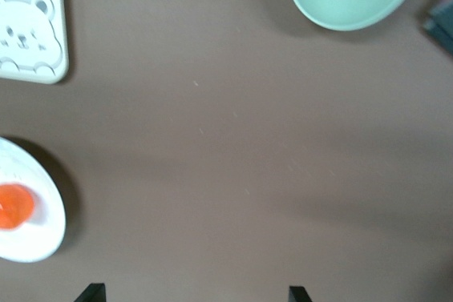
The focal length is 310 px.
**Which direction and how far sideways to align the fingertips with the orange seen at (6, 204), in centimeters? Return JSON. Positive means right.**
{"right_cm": -31.2}

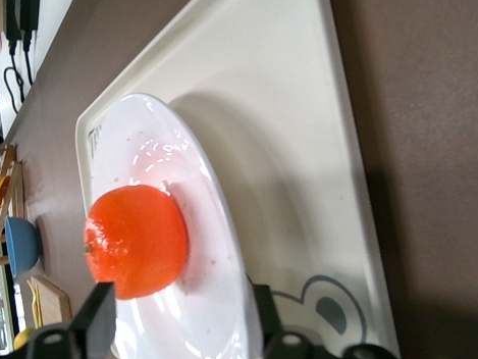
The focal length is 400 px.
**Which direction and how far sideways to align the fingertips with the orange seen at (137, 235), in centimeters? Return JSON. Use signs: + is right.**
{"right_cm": -3.2}

